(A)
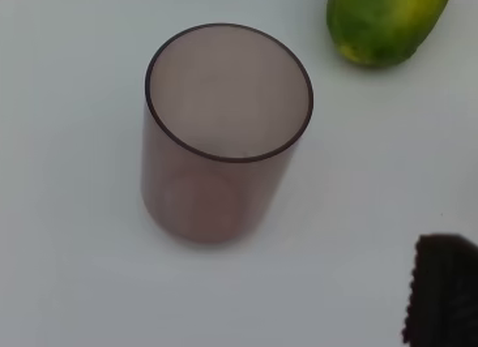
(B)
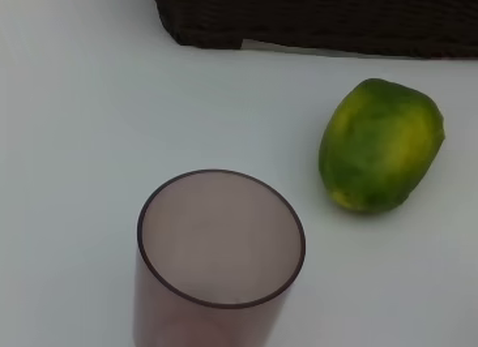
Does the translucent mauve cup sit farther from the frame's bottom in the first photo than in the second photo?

yes

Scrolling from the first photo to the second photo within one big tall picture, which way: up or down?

up

